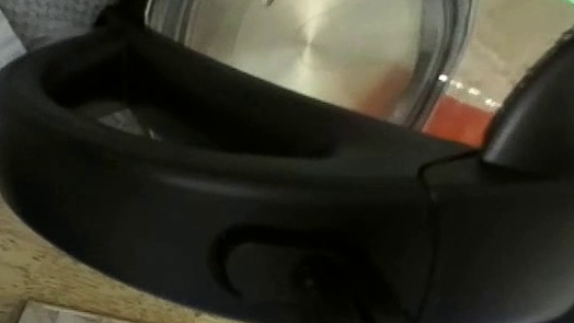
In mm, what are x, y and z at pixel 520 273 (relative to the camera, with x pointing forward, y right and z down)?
(182, 51, 25)

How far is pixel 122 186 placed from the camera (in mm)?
169

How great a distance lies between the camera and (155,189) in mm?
167

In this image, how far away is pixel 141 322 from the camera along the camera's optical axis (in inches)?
14.52

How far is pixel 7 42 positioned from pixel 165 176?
0.411ft

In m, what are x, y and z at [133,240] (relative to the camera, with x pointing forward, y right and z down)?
(0.173, -0.034, 0.017)

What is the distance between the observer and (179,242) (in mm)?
170

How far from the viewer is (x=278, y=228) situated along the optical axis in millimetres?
167

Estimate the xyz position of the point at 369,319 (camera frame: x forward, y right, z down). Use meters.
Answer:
(0.146, 0.015, 0.029)

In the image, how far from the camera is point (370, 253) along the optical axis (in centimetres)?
17.0

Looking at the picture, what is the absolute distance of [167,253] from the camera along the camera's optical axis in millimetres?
172

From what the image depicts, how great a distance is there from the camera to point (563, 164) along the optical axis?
186 mm

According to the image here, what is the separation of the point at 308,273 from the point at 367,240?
0.02m

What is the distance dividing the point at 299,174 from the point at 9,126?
0.237 ft

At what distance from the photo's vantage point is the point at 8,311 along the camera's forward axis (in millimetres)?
332

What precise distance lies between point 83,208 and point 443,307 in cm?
8.2
